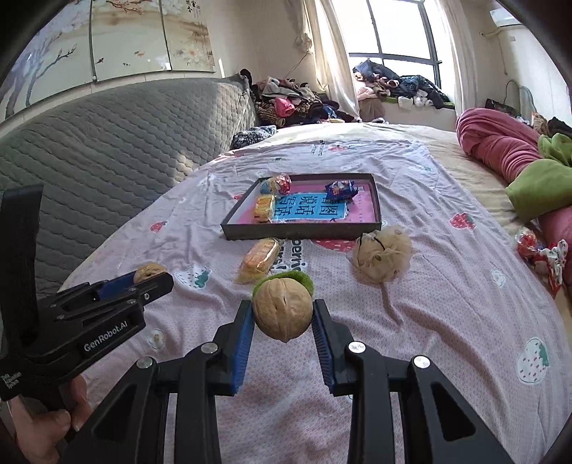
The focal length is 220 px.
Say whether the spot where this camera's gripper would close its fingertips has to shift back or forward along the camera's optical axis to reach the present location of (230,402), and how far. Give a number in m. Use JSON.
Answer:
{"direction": "forward", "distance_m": 0.044}

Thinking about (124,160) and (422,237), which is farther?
(124,160)

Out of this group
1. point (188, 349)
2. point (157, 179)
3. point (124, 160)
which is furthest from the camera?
point (157, 179)

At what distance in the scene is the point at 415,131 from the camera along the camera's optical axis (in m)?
1.090

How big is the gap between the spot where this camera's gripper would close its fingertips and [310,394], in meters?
0.107

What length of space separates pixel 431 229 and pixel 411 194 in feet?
0.484

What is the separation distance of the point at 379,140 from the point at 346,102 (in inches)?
64.92

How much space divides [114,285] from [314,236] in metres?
0.309

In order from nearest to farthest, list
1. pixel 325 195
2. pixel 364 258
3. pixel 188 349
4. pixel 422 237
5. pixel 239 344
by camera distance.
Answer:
pixel 239 344, pixel 188 349, pixel 364 258, pixel 422 237, pixel 325 195

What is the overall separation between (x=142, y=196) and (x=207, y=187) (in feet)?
0.977

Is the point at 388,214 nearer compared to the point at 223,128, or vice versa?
the point at 388,214

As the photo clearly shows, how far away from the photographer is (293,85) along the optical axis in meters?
1.749

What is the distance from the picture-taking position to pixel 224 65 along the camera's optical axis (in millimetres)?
1488

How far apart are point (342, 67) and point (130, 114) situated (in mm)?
2340

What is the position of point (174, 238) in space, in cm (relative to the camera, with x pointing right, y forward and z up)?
(-25.1, 46.0, 2.6)

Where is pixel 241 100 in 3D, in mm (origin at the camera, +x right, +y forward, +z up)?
(-328, 1396, 1154)

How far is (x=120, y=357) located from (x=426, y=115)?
127.95 inches

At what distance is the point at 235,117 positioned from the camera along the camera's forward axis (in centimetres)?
131.3

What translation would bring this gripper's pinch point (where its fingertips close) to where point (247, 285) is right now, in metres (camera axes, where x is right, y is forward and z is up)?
(-0.053, 0.182, -0.015)

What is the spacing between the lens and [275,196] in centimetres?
50.8

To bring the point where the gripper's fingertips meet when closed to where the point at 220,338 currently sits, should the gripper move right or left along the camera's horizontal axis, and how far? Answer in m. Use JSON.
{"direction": "left", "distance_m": 0.027}

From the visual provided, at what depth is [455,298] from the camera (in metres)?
0.209

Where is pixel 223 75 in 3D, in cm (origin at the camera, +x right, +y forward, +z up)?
(-56.0, 150.6, 162.5)

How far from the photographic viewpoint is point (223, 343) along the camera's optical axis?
0.255ft

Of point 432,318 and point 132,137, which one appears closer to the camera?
point 432,318

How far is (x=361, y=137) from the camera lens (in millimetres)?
990

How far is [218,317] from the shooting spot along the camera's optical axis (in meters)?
0.271
